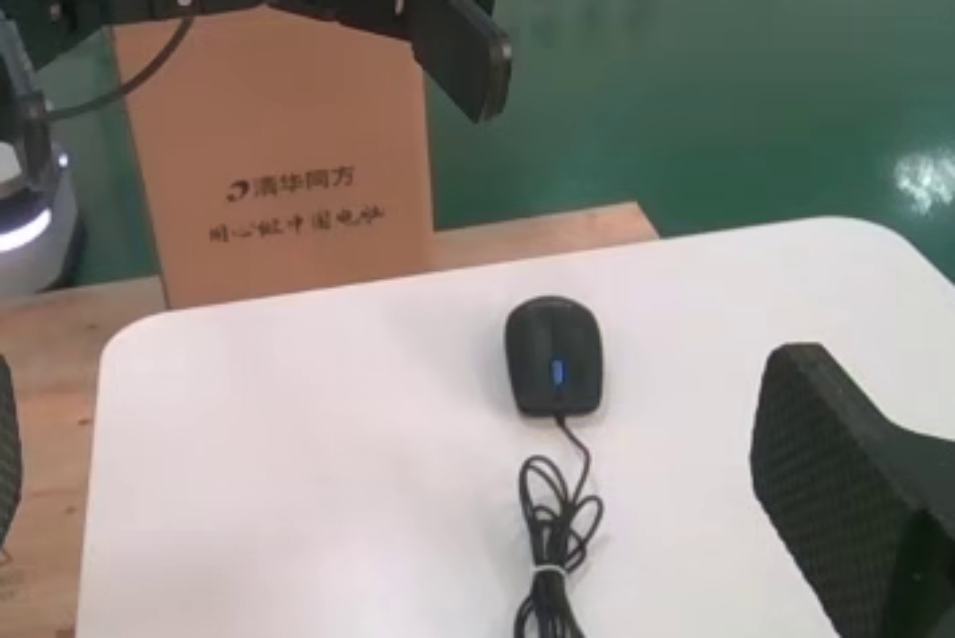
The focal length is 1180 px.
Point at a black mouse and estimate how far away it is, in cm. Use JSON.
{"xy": [547, 327], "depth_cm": 73.8}
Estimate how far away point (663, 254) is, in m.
0.865
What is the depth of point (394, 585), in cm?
60.3
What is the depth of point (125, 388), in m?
0.751
